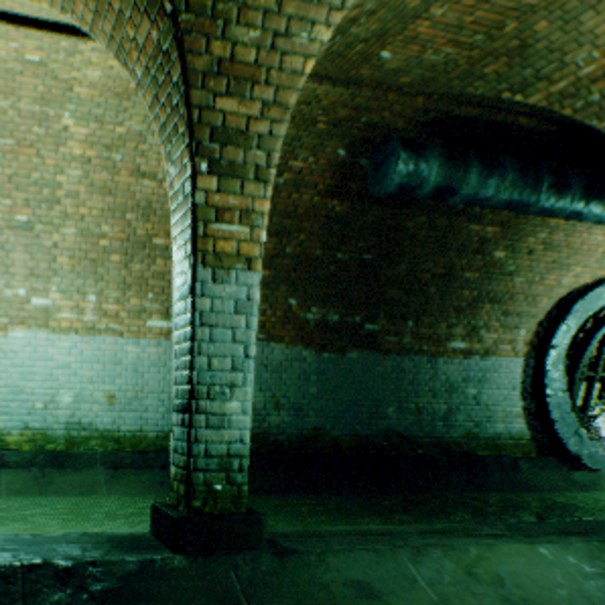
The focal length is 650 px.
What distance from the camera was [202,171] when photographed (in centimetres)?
421

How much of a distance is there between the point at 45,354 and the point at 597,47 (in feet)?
21.9

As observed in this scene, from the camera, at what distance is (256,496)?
8.50 m

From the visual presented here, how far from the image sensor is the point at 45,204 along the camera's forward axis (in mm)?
8206

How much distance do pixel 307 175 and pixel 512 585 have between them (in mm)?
6210

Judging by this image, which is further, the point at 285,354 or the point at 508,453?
the point at 508,453

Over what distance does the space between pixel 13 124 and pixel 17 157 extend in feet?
1.32

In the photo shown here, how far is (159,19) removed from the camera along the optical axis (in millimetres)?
4187

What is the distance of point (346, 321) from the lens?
10363mm

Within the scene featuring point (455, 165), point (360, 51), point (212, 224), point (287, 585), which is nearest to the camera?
point (287, 585)

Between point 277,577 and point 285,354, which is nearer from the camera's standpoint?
point 277,577

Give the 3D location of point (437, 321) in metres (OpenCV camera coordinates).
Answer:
(2.07, 0.41, 11.09)

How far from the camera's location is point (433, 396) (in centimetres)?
1098

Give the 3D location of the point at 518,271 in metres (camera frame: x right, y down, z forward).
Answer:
(3.36, -0.36, 11.58)

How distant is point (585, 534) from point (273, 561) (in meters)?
2.88

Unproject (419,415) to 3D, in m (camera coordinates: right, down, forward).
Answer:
(1.82, 1.88, 10.82)

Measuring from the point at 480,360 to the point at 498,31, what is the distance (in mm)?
5791

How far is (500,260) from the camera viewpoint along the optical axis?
1135 cm

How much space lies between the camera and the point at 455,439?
11.1m

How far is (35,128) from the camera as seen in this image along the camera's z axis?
25.1 ft

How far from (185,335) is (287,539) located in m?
1.62

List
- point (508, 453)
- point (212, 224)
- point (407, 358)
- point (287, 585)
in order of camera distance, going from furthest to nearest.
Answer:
point (508, 453)
point (407, 358)
point (212, 224)
point (287, 585)

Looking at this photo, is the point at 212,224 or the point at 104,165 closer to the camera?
the point at 212,224
